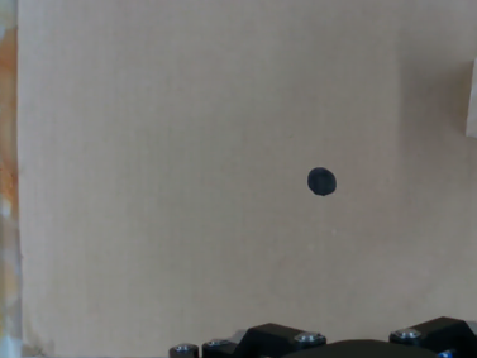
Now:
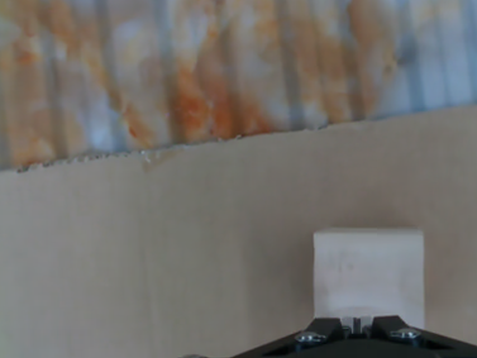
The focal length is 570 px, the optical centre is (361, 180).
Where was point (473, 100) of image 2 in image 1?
out of view
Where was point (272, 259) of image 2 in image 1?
[424, 81]
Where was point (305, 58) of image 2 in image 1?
out of view
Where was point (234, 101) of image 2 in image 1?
out of view
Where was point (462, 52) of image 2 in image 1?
out of view
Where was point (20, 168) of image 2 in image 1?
out of view
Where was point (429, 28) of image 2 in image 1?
out of view
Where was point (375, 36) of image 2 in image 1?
out of view
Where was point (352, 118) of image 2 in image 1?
out of view
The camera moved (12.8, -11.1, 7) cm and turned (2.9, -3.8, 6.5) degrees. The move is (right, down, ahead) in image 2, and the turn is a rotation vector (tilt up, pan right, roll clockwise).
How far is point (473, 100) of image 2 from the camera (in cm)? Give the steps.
Match in image 1: out of view, so can't triangulate
Depth by eye ~ 37.2 cm
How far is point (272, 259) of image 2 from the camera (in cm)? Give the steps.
Match in image 1: (424, 81)
Lens distortion: small
Without the rotation = (424, 81) rotated by (-2.9, 3.8, -6.5) degrees = (452, 101)
Disparity in x = 452 - 272 = 180 px
Pixels from centre = 452 - 361 = 91 px
Depth = (focal length * move right - pixels from centre * move ahead) / disparity = (570 * 12.8 - 91 * 7) / 180 = (7296 - 637) / 180 = 6659 / 180 = 37.0 cm
